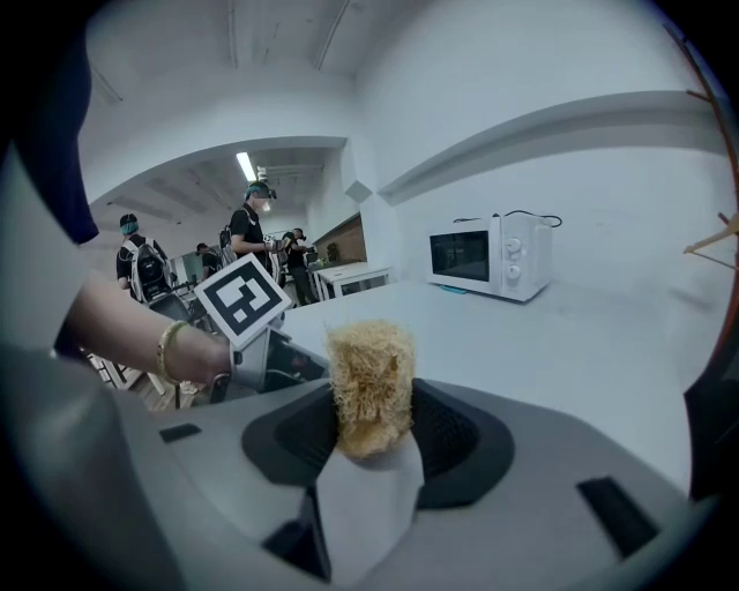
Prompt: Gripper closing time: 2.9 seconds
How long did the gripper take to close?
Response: The gripper took 2.9 seconds to close.

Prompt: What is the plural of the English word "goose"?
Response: Geese

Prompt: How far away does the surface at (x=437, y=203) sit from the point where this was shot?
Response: 1139 mm

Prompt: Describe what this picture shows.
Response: A gripper holds a rough, fibrous yellowish piece in front of a white surface with a white microwave on it, while several people stand in the room behind.

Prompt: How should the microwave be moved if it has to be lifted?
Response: Unplug it and use both hands

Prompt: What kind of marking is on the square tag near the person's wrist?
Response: It has a blocky black-and-white pattern, like a fiducial marker.

